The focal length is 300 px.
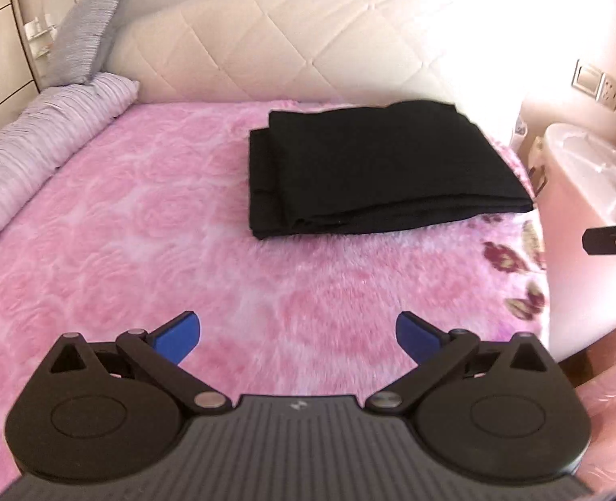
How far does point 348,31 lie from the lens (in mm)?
461

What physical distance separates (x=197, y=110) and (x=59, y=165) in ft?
1.299

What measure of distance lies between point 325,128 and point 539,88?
63.1cm

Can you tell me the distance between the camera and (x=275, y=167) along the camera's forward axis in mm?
363

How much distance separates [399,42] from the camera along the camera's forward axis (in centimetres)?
44.0

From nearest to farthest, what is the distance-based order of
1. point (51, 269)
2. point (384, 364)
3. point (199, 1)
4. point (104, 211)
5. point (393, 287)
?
point (384, 364), point (393, 287), point (51, 269), point (104, 211), point (199, 1)

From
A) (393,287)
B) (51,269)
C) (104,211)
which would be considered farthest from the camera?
(104,211)

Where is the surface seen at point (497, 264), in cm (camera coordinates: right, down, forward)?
(21.7, 1.7, 29.6)

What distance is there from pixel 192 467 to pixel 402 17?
0.633m

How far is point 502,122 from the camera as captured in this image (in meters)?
0.483

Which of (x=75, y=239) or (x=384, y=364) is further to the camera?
(x=75, y=239)

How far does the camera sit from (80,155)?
584mm

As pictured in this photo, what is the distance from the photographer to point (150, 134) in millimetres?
588

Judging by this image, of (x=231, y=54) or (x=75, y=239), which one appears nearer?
(x=75, y=239)

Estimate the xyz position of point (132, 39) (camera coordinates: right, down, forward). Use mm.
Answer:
(-517, -621, 610)

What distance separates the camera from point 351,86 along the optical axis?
0.529 m

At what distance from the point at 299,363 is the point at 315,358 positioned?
15 millimetres

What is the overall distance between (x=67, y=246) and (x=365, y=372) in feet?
1.638

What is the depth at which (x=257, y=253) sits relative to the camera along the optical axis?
13.92 inches

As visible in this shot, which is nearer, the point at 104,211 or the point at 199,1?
the point at 104,211

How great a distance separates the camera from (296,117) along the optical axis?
416 millimetres

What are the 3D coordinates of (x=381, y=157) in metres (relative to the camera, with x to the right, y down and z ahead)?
(0.090, -0.114, 0.352)

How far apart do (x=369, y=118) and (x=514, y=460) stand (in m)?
0.443
